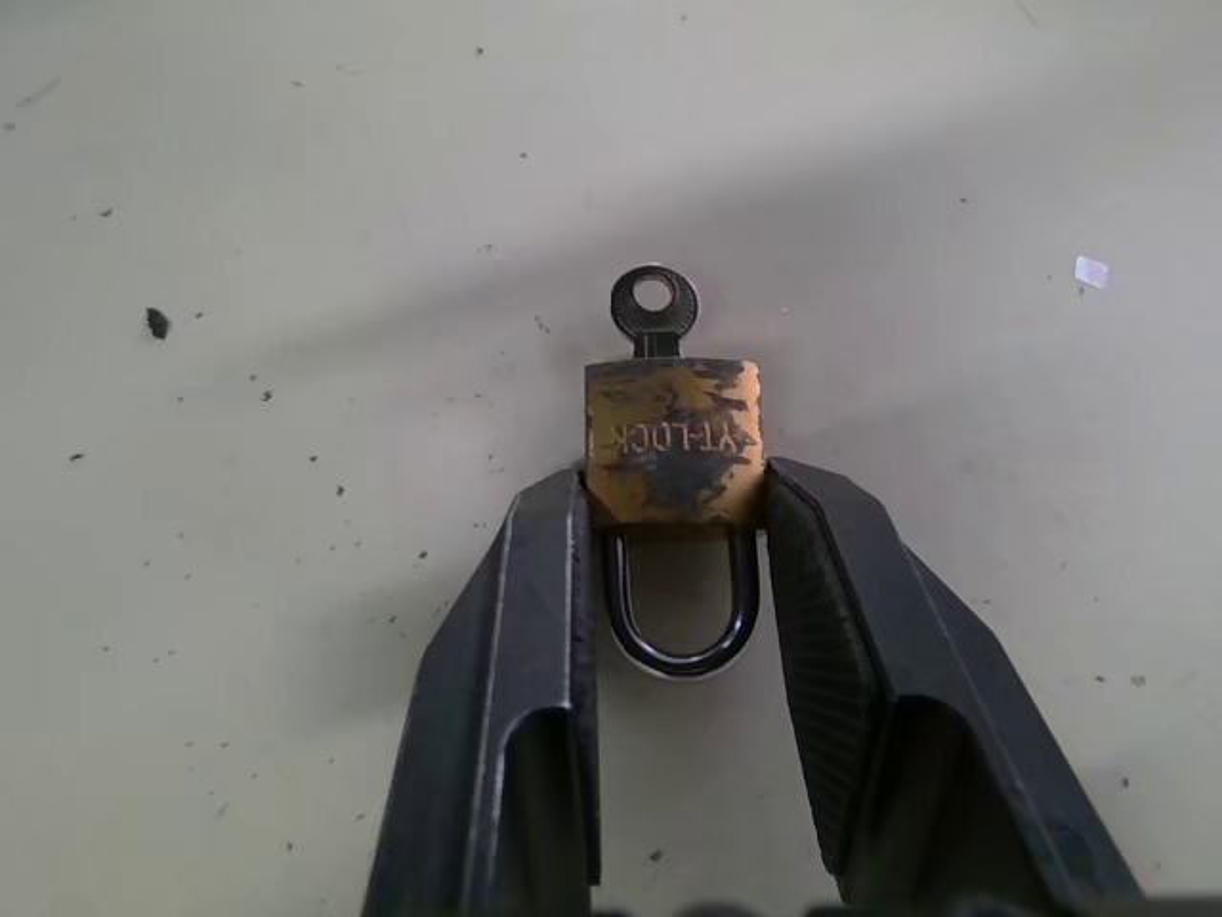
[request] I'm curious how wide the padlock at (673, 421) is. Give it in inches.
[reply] ~0.9 in
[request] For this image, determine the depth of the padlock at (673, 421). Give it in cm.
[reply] ~9.4 cm
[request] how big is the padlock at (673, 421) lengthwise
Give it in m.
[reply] ~0.052 m
